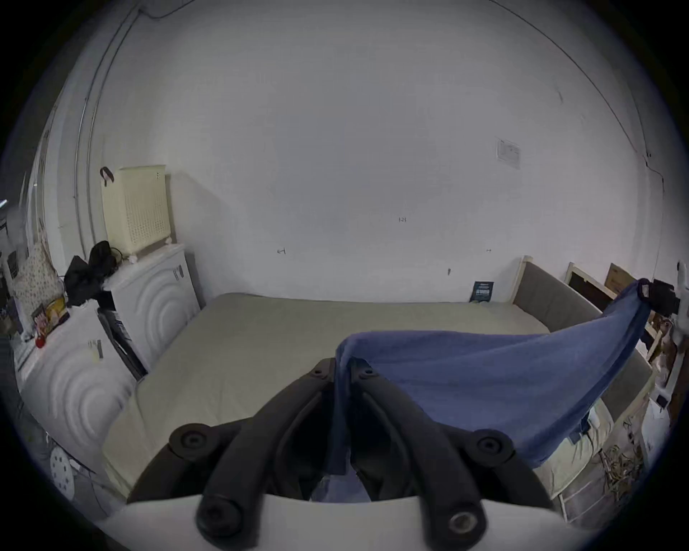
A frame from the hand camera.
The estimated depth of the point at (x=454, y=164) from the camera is 87 cm.
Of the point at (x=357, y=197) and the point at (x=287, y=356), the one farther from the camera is the point at (x=357, y=197).
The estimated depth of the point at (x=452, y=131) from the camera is 79 cm.
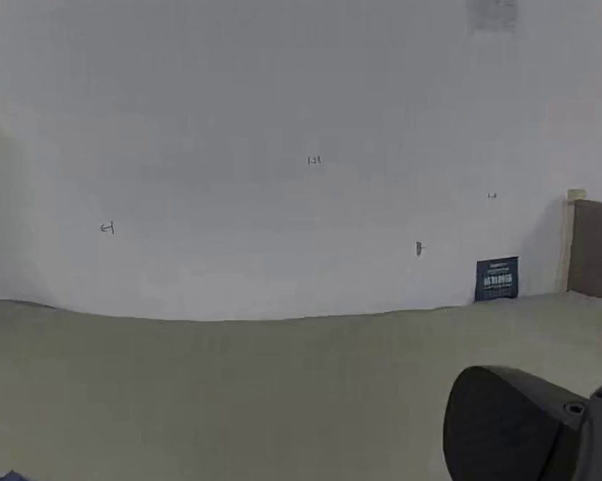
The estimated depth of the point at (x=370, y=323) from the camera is 115 cm.
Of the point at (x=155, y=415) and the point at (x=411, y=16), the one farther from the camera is the point at (x=411, y=16).
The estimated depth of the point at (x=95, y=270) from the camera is 117 cm.
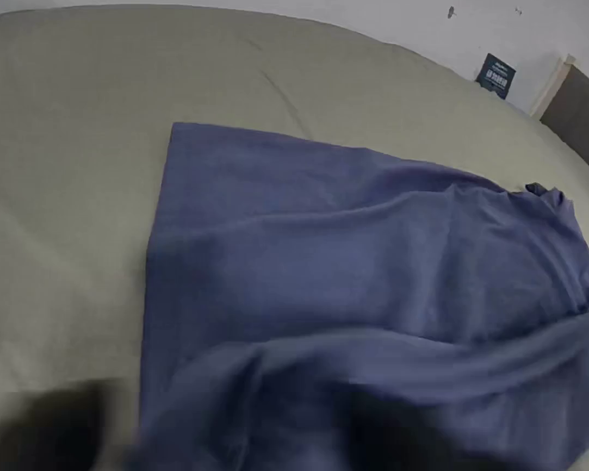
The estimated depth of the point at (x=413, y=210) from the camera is 25 cm.
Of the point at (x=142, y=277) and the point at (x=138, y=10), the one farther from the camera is the point at (x=138, y=10).
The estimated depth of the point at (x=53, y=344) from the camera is 11 cm.
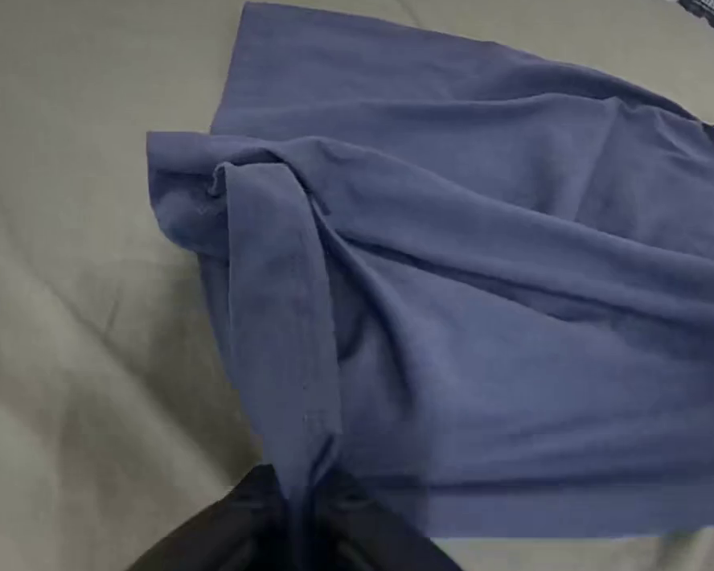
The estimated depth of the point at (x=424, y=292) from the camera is 18 cm.
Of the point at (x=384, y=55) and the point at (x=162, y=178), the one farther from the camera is the point at (x=384, y=55).
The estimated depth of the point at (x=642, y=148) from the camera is 27 cm.
